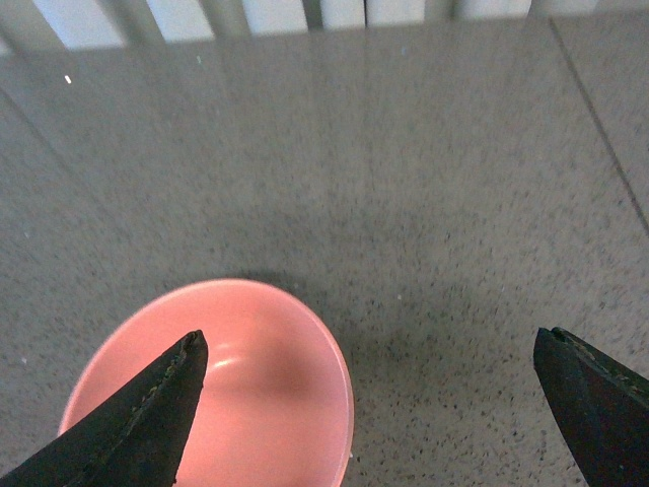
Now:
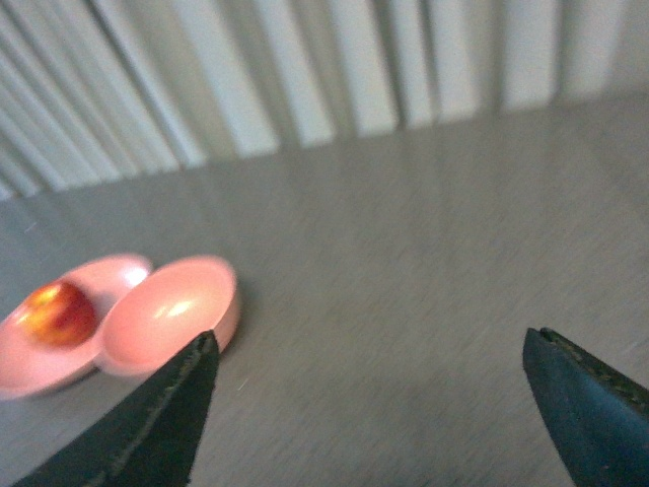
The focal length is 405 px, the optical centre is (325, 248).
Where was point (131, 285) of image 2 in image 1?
out of view
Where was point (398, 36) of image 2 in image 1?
out of view
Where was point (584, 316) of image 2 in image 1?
[565, 462]
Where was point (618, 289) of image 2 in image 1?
hidden
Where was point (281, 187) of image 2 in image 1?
[121, 129]
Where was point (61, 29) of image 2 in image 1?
out of view
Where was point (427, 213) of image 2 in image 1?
[339, 213]
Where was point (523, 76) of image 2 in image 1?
out of view
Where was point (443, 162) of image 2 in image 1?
[370, 112]
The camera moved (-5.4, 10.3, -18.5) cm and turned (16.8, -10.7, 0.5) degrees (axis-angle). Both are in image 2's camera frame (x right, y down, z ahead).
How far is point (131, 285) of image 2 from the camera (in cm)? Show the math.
Same point in image 1: out of view, so can't triangulate
Depth ≈ 51.1 cm
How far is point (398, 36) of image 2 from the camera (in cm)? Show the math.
Same point in image 1: out of view, so can't triangulate
Depth ≈ 58.1 cm
